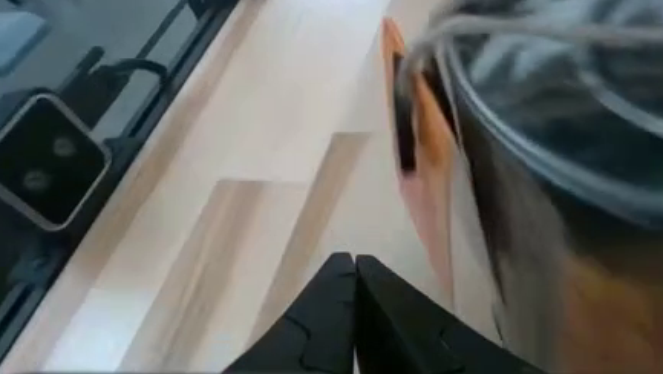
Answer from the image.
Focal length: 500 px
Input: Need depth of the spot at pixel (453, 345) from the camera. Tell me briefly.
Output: Somewhere near 0.066 meters.
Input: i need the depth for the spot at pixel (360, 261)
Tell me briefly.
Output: 0.100 meters or so.
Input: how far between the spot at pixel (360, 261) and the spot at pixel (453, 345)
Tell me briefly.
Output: ~0.036 meters
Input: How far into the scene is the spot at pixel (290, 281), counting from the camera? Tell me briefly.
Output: The spot at pixel (290, 281) sits about 0.159 meters away.
